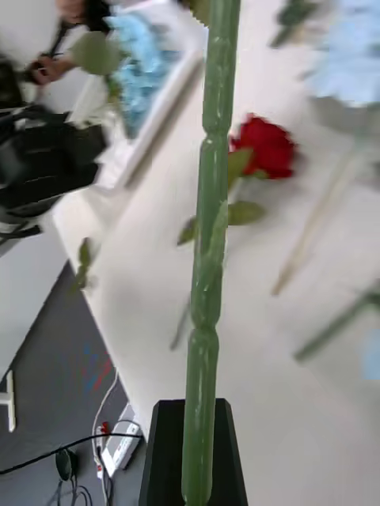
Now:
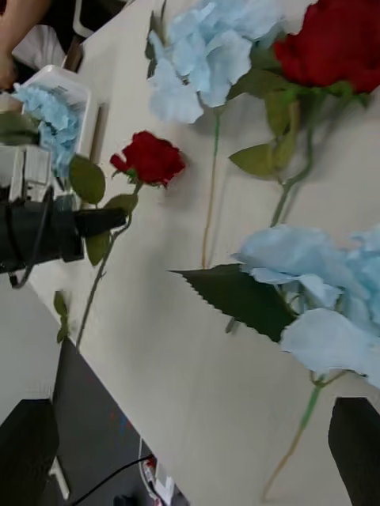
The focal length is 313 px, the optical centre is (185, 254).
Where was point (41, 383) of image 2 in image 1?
[21, 316]
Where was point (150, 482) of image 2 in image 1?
[99, 448]
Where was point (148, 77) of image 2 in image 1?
[272, 45]
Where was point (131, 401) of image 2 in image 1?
[140, 383]
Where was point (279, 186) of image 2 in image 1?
out of view
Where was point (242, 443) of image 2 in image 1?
[274, 486]
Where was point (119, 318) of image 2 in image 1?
[152, 292]
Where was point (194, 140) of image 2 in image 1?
[316, 131]
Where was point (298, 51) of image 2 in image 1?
out of view
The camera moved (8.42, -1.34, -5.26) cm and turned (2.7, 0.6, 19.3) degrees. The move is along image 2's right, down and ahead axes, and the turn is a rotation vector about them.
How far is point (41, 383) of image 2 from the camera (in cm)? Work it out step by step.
Same point in image 1: (21, 316)
Lens distortion: small
Without the rotation = (21, 316) rotated by (-2.7, -0.6, -19.3) degrees = (47, 384)
Shift in x = 47 − 41 = 6 px, too small to triangulate
Depth by eye ≈ 271.4 cm
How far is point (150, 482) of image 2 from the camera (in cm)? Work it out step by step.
Same point in image 1: (99, 448)
Lens distortion: too large to triangulate
Depth by eye ≈ 156.9 cm
